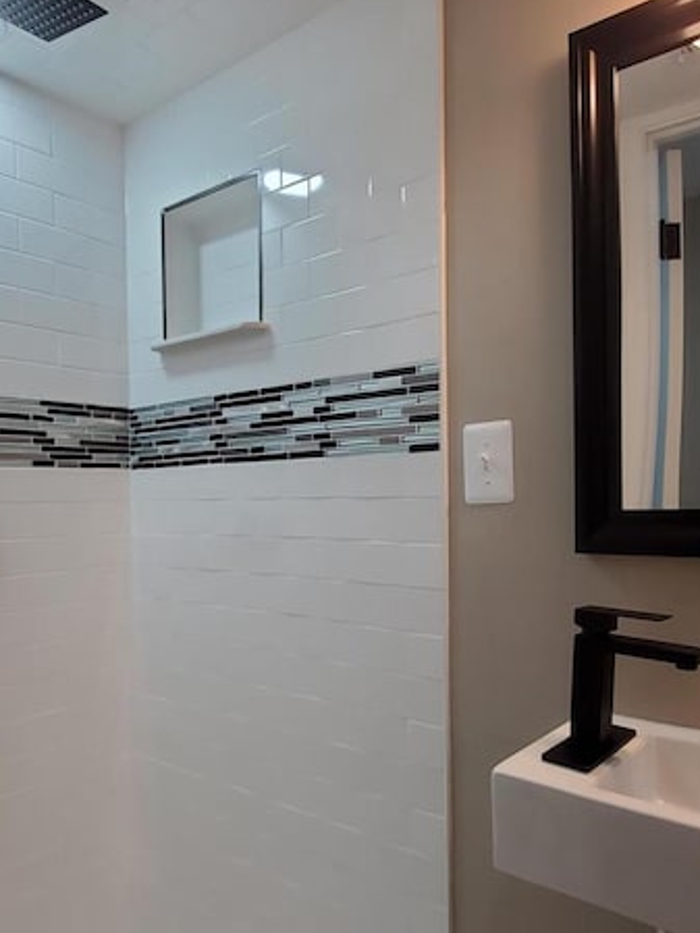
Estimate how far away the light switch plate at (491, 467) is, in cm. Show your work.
Edge pixels: (487, 421), (488, 505)
Actual size ≈ 14.3 cm
Size in the image = √((488 - 487)² + (505 - 421)²) = 84 px
Focal length ≈ 670 px
Depth = focal length · actual size / size in the image = 670 · 14.3 / 84 = 114.1 cm
